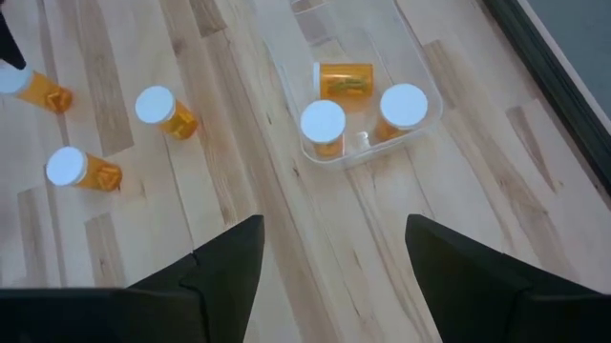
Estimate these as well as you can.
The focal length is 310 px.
Query: Which has fewer pixel columns between it and the image's left edge: the white cap located at (323, 115) or the bottle located at (162, 110)?
Result: the bottle
Query: Between the bottle located at (162, 110) and the white cap located at (323, 115), which would min() with key set to pixel x return, the bottle located at (162, 110) or the white cap located at (323, 115)?
Result: the bottle
